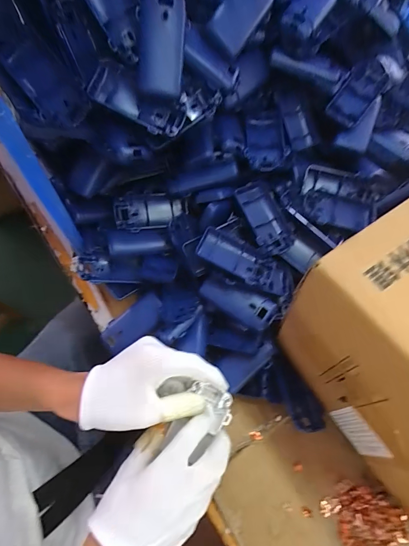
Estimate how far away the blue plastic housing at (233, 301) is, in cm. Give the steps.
Opposite edges: (199, 290), (274, 319)
Physical size ≈ 9.9 cm
Apparent size = √((274 − 199)² + (319 − 290)²) = 80 px
Focal length ≈ 320 px
Depth = focal length × physical size / apparent size = 320 × 9.9 / 80 = 39.6 cm
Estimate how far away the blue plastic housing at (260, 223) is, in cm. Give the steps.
Opposite edges: (248, 184), (282, 252)
Physical size ≈ 10.0 cm
Apparent size = √((282 − 248)² + (252 − 184)²) = 76 px
Depth = focal length × physical size / apparent size = 320 × 10.0 / 76 = 42.1 cm
